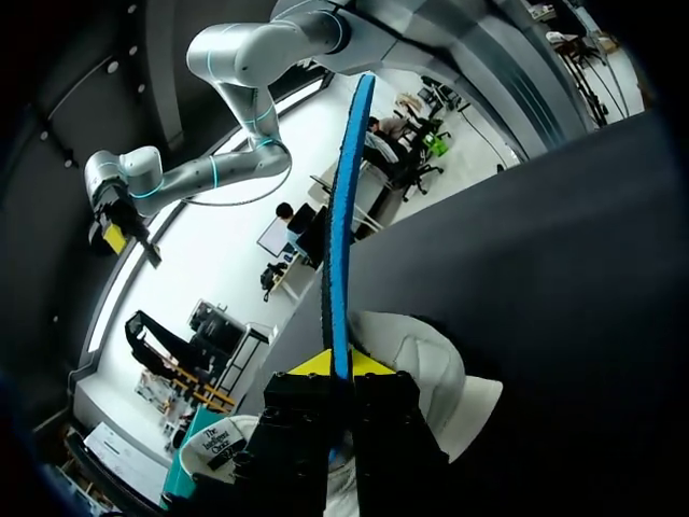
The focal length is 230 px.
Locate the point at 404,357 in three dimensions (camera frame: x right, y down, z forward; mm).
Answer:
(31, 47, 105)

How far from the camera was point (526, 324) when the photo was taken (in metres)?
0.129

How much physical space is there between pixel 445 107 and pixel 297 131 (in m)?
3.265

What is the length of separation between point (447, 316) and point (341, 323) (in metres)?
0.164

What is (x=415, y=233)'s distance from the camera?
402 mm

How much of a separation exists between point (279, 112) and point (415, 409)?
416.2 centimetres

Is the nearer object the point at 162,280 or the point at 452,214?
the point at 452,214

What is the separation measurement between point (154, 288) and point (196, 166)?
9.209ft

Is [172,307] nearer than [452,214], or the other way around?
[452,214]

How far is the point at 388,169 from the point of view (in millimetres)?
2566

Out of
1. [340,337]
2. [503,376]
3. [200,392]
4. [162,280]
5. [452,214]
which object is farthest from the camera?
[162,280]

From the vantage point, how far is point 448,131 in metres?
2.935

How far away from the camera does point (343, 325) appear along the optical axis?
0.096 metres

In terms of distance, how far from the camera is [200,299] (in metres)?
2.339

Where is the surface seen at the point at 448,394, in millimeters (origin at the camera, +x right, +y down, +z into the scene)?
(57, 70, 98)

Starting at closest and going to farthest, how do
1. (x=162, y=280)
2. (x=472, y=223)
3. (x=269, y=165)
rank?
(x=472, y=223), (x=269, y=165), (x=162, y=280)

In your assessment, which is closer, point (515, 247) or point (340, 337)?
point (340, 337)

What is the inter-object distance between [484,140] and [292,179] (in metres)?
2.723

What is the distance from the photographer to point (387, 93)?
143.92 inches

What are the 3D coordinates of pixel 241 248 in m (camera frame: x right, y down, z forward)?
(-1.341, -0.211, 2.817)

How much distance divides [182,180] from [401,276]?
0.585 m

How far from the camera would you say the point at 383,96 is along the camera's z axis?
3690 millimetres

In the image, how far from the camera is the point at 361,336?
125mm
